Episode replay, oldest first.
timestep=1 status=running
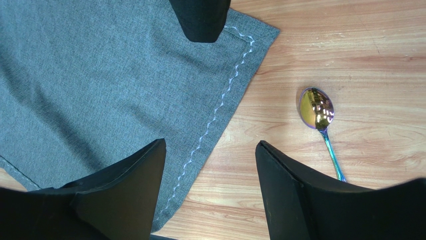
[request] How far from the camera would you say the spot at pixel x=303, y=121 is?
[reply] Roughly 246 mm from the viewpoint.
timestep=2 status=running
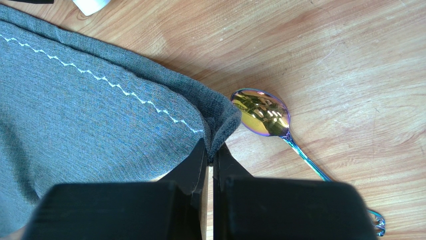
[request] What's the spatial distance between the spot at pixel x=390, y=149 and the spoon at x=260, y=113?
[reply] My estimate is 97 mm.
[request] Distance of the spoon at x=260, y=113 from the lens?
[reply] About 159 mm from the camera.
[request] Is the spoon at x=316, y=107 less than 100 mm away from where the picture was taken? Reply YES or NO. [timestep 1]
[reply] NO.
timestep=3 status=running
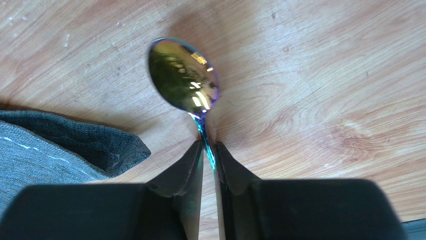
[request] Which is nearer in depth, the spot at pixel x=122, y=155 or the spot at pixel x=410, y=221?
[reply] Closer: the spot at pixel x=122, y=155
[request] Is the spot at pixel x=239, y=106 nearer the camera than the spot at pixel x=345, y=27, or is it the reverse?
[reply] Should be the spot at pixel x=345, y=27.
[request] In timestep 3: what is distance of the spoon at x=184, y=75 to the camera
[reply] Around 113 mm.
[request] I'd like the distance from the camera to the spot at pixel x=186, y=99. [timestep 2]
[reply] 182 mm or so.
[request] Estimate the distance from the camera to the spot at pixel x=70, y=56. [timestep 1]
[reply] 344 mm, roughly.
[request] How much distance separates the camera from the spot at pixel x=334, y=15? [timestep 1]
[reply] About 226 mm.
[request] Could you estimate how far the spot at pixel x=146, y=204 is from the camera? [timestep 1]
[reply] About 109 mm from the camera.
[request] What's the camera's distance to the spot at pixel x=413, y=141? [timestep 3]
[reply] Somewhere near 138 mm.
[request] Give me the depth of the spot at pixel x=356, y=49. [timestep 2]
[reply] The spot at pixel x=356, y=49 sits about 143 mm away.
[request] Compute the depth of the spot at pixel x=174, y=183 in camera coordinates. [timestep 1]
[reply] Close to 321 mm.
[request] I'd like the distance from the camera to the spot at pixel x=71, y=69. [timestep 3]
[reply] The spot at pixel x=71, y=69 sits about 124 mm away.
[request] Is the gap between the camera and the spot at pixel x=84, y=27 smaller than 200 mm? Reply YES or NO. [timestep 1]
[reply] NO.
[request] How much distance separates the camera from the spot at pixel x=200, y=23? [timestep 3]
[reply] The depth is 106 mm.
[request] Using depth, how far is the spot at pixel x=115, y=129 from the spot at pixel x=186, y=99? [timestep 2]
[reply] Close to 98 mm.
